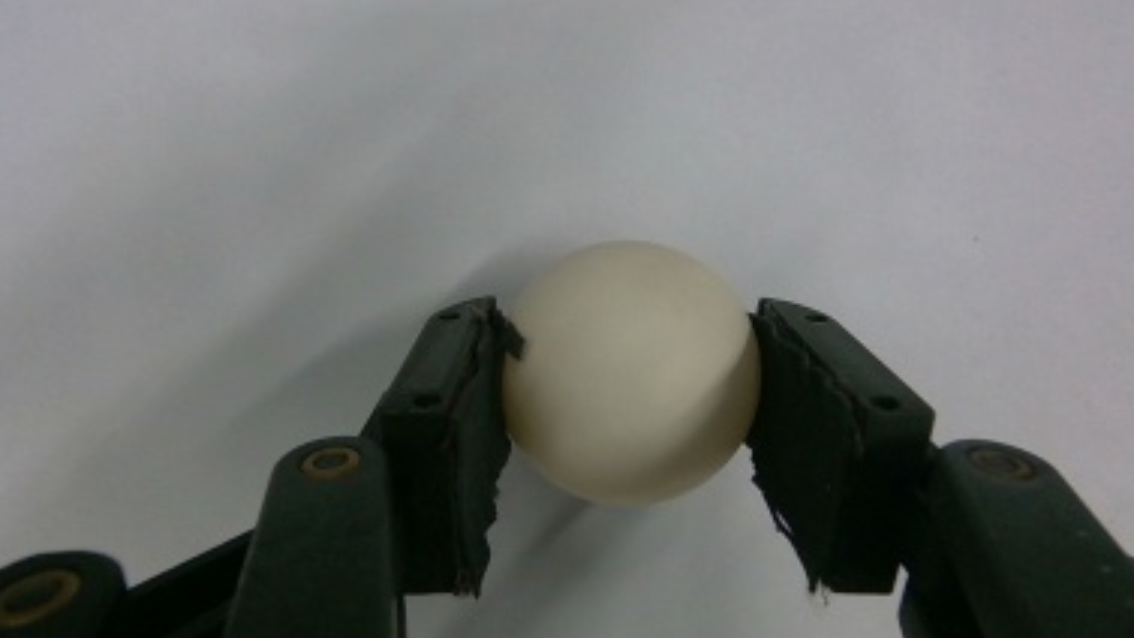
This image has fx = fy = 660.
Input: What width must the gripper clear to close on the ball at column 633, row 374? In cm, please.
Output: 3.3 cm
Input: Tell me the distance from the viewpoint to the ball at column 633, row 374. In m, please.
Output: 0.074 m
